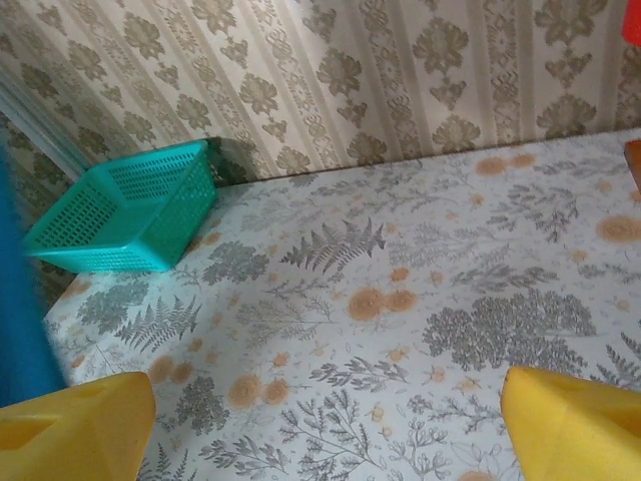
**Could you figure out which of point (255, 365) and point (161, 48) is farther away?**
Point (161, 48), I'd say.

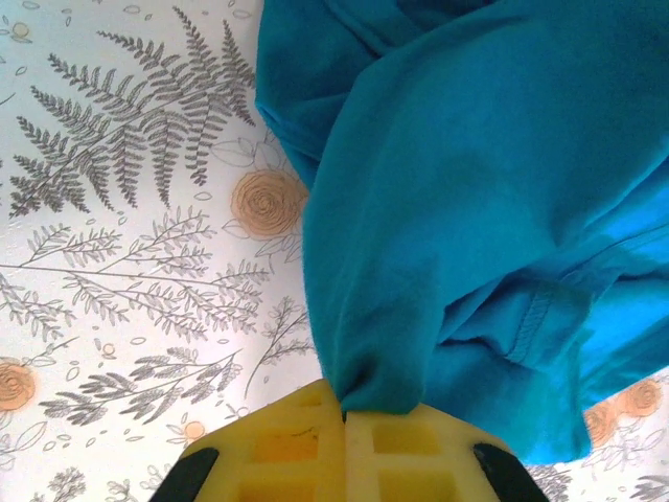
**Could you figure out which of point (631, 419) and point (183, 441) is farther away?**
Point (631, 419), I'd say.

